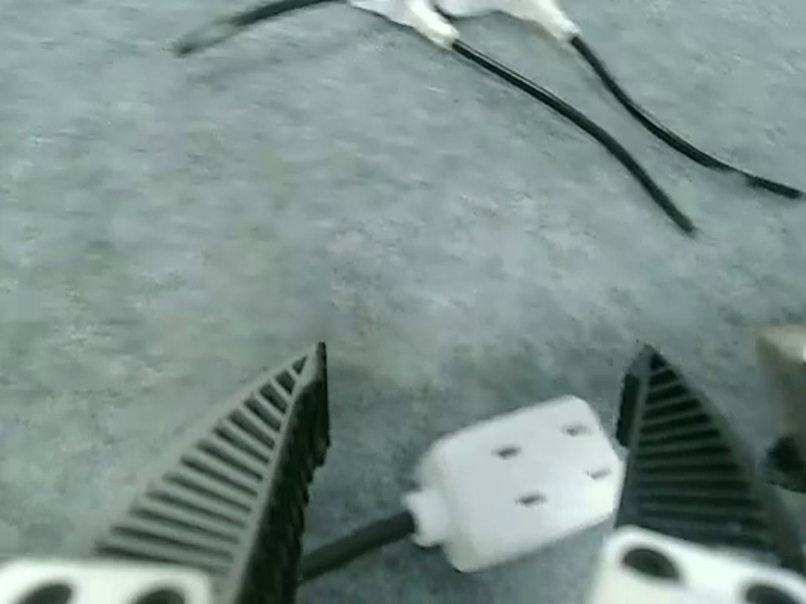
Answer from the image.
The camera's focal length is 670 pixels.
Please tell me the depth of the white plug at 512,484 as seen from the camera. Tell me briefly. The depth is 16.4 centimetres.
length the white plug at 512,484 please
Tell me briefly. Maybe 5.5 centimetres.
